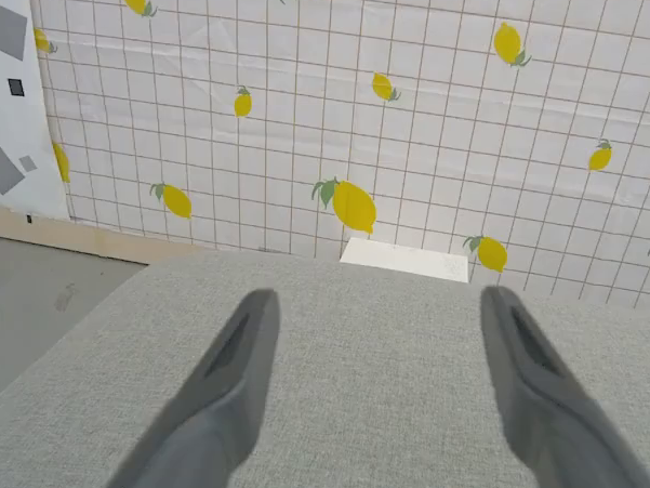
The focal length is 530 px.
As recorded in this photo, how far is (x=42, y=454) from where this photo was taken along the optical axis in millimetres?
271

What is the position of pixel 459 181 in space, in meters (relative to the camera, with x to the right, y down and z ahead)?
(0.223, -0.106, 0.882)

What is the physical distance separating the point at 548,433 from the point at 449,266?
84.1cm

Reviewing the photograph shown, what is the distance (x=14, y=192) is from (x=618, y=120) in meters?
1.102

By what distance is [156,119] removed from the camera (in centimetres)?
95.4

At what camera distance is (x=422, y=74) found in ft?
2.702

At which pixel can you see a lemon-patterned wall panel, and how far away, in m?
(425, 92), 0.834 m

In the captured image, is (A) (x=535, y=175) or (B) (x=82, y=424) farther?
(A) (x=535, y=175)

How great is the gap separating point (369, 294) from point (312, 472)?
0.174 metres

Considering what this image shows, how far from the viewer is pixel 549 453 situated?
0.249ft

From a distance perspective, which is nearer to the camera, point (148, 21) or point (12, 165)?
point (148, 21)

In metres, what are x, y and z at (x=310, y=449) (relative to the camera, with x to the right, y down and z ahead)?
(-0.007, 0.103, 0.264)

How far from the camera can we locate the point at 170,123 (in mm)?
952

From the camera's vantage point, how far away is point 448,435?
271mm

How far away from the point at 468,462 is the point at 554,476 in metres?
0.200

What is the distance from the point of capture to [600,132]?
79.9 centimetres

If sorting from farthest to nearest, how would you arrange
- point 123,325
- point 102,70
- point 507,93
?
point 102,70 > point 507,93 > point 123,325

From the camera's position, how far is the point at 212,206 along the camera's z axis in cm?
100.4
